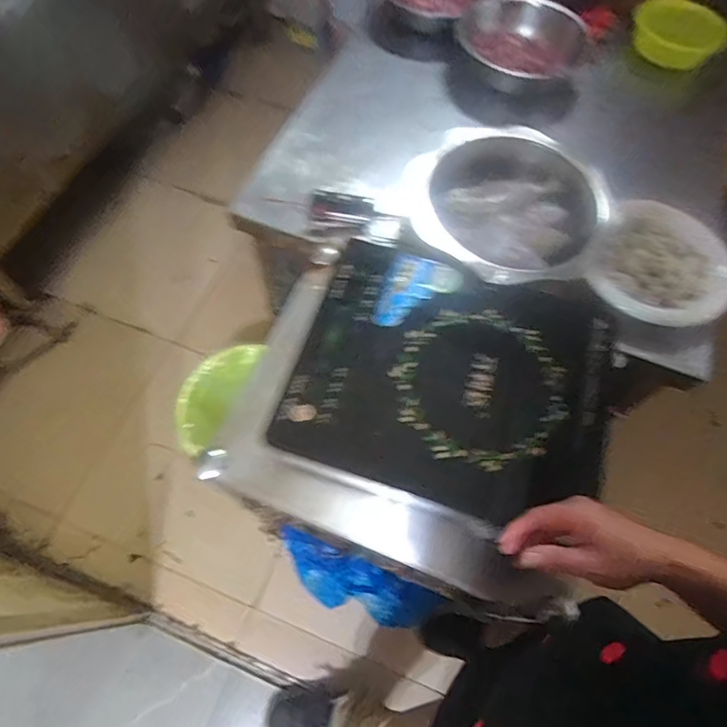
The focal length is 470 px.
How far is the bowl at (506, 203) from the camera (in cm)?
75.4
